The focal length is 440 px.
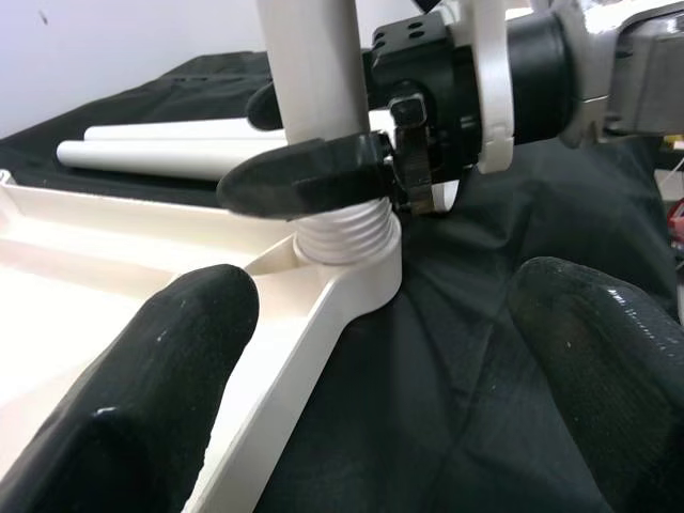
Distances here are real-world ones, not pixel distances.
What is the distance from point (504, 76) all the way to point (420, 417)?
0.132 meters

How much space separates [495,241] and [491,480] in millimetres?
132

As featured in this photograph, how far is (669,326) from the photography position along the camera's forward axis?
0.063 m

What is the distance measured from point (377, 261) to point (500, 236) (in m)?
0.085

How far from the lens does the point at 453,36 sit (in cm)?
15.1

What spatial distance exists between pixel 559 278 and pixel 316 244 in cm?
12.9

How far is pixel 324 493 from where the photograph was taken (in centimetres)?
15.8

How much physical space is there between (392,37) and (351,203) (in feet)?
0.217

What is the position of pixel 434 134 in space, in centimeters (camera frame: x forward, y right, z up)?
(15.5, 3.2, 4.3)

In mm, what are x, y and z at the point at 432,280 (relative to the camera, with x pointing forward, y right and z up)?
(239, 49, -15)

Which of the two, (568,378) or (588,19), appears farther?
(588,19)

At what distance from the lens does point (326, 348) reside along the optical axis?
194 mm

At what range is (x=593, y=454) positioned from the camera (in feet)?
0.228

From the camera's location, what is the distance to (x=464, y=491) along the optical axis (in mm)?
153

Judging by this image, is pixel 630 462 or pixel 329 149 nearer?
pixel 630 462

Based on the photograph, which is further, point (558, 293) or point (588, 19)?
point (588, 19)

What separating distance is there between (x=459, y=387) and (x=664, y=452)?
129mm

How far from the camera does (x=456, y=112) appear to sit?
152 millimetres

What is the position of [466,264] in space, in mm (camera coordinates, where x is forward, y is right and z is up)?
(242, 68, -6)

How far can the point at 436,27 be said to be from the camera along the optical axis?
156mm

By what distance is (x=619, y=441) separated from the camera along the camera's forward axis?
0.064 meters
